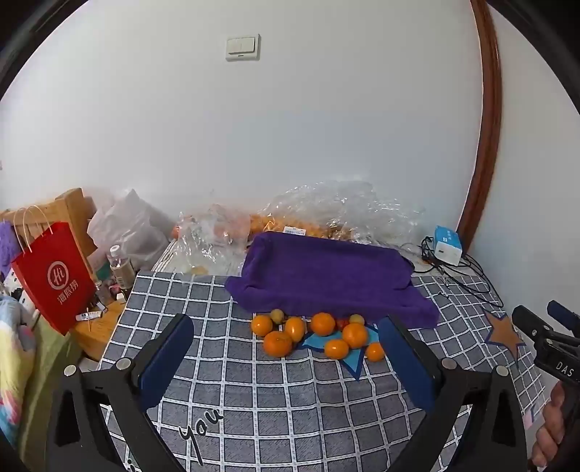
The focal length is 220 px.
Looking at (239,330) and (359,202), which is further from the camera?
(359,202)

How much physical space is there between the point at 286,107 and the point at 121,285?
2.082 ft

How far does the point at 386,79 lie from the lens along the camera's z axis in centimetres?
42.7

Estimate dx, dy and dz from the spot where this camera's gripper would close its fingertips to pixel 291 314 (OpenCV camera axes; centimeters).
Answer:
(1.0, 7.1, 23.9)

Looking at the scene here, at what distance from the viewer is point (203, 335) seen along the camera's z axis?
322 mm

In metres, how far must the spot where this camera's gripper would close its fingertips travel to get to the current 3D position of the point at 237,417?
0.200

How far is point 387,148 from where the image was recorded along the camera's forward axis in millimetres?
539

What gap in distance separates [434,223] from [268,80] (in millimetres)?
691

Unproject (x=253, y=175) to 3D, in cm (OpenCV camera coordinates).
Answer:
(-9.0, -21.2, 59.2)

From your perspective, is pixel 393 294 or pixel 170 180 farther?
pixel 170 180

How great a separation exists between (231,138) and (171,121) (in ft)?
0.638

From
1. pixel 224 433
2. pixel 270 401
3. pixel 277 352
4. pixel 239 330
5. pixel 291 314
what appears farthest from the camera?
pixel 291 314

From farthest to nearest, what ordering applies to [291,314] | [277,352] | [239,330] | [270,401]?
[291,314] > [239,330] > [277,352] > [270,401]

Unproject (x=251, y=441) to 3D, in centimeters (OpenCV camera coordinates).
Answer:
(-4.1, 22.6, 19.3)

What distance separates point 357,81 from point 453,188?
46.8 centimetres

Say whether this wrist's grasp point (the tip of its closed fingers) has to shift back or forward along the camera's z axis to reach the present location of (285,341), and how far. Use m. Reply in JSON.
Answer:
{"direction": "forward", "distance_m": 0.172}

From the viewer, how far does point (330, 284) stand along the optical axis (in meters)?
0.441

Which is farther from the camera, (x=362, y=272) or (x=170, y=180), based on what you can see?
(x=170, y=180)

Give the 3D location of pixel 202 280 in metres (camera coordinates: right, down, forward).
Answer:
(-0.165, 0.057, 0.415)

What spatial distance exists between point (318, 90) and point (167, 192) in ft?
1.752

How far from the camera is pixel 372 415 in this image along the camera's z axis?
221mm

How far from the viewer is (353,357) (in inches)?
12.13

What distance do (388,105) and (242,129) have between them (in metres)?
0.407

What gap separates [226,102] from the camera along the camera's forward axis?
478 mm

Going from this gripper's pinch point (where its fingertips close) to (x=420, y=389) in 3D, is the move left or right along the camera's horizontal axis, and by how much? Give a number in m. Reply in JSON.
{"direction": "right", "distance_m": 0.049}

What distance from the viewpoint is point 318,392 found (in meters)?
0.255

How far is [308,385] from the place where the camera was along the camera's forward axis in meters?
0.263
